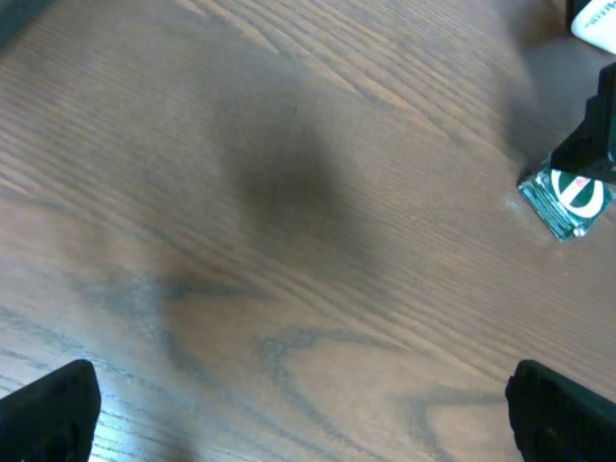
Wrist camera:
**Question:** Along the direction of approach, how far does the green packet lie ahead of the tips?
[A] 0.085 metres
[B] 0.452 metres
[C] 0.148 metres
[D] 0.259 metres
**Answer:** [D]

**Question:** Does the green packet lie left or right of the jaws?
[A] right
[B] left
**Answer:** [A]

